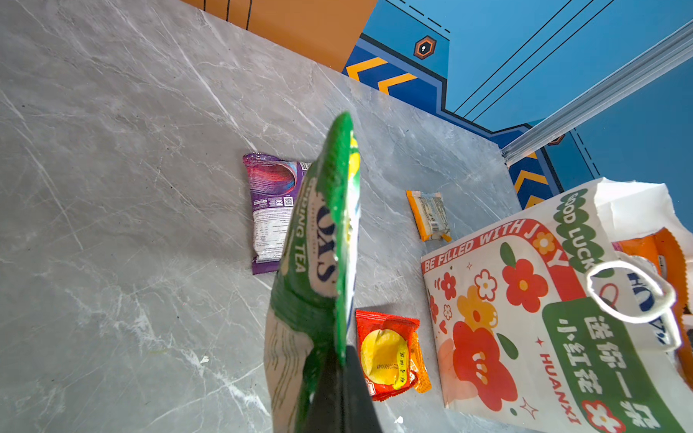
Tell me how far into the scene the purple packet at pixel column 270, row 212 sits, measured from the camera. Use mm.
327
Give a pixel on a white paper bag, and its distance along the optical axis in mm.
column 540, row 307, 248 mm
How far away does the surface at column 484, row 425 sit from the point where this was shot (mm)?
390
Depth of the surface at column 411, row 310 from the viewer (mm)?
407
